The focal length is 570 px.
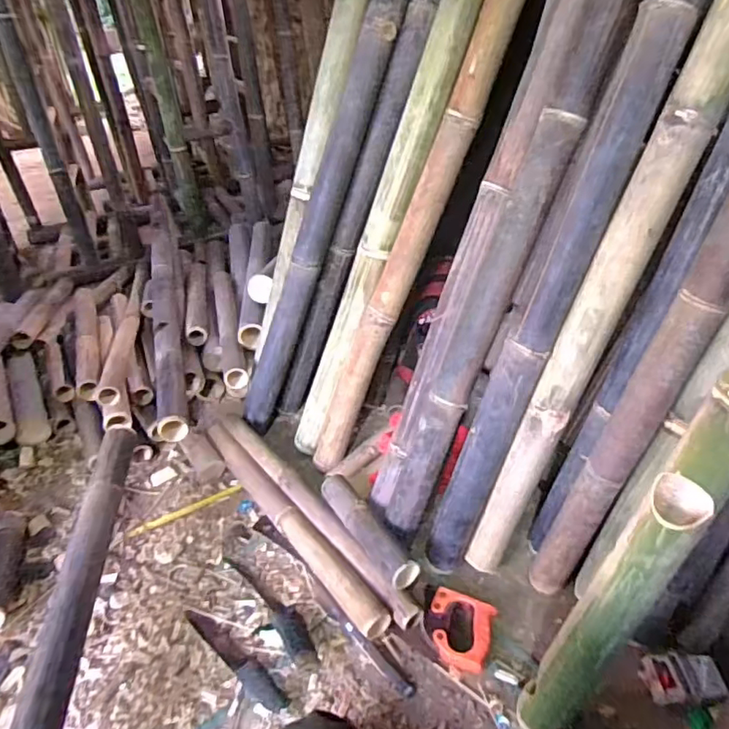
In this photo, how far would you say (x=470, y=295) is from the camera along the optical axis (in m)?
0.900

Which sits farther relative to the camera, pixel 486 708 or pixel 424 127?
pixel 424 127

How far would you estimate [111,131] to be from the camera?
8.279 feet

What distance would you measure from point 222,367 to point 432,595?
73.5 centimetres

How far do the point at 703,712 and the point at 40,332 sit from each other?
68.38 inches

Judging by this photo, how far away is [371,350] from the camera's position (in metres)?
1.122

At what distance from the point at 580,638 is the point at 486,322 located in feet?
1.468

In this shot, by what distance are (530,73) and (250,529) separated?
945 millimetres

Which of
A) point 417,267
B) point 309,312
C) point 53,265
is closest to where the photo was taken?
point 417,267

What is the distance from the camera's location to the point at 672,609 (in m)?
0.866

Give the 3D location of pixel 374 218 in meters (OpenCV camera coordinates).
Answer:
(0.019, -0.280, 1.088)

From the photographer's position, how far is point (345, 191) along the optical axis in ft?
3.776

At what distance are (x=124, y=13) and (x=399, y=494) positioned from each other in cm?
244.3

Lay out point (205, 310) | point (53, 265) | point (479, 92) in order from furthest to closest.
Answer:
point (53, 265)
point (205, 310)
point (479, 92)

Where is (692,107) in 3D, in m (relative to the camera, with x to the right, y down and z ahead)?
(0.398, -0.313, 0.687)

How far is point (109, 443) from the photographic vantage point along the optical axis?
3.528ft

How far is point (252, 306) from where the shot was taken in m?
1.452

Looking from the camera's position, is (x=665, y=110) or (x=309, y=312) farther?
(x=309, y=312)

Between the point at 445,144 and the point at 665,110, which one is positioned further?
the point at 445,144

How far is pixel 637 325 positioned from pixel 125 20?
2.539 meters

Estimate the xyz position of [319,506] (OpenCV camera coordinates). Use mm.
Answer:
(-86, 272, 1085)

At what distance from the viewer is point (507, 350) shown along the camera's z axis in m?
0.854

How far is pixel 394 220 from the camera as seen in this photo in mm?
1076
